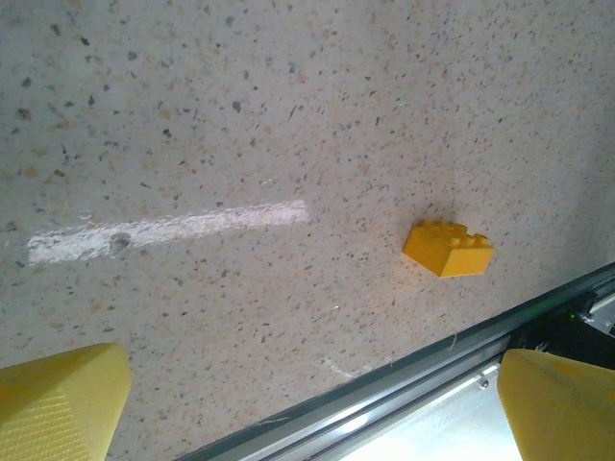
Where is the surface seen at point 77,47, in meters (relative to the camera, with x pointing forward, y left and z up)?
(0.109, 0.068, 0.054)

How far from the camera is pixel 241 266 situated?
0.176 meters

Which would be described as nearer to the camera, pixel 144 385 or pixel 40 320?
pixel 40 320

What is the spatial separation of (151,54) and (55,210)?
61 millimetres

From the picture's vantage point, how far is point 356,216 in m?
0.202

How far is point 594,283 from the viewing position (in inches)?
20.42

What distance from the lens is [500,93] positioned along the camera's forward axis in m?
0.223

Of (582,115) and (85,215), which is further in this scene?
(582,115)

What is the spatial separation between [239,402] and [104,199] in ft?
0.477

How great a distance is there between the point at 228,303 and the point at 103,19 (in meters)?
0.124

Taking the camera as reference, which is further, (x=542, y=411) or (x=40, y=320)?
(x=40, y=320)

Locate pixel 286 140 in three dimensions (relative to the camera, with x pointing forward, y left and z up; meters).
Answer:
(0.160, 0.009, 0.038)

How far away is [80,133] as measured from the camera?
0.119 m

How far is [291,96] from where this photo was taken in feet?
0.500

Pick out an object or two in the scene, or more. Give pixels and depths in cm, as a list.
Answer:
- table (239,116): 14.4 cm

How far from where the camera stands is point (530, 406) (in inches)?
3.16

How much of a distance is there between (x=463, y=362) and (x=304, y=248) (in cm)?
27.6

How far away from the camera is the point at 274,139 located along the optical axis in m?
0.157
